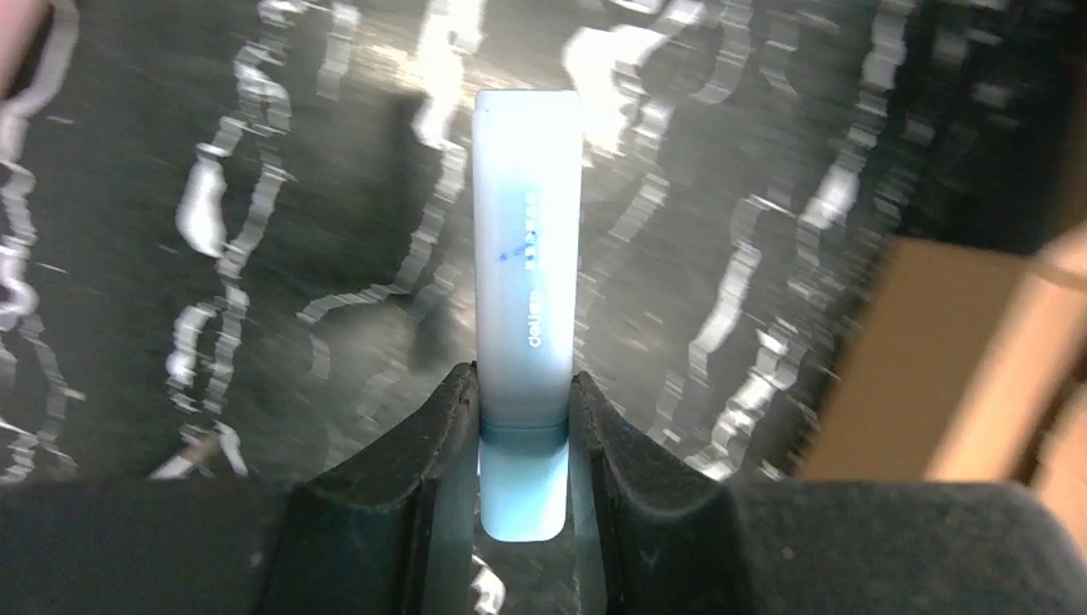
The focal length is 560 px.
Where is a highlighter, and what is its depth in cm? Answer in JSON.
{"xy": [526, 121], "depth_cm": 10.8}
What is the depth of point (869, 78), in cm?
22.4
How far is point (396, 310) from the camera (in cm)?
18.5
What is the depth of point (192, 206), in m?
0.153
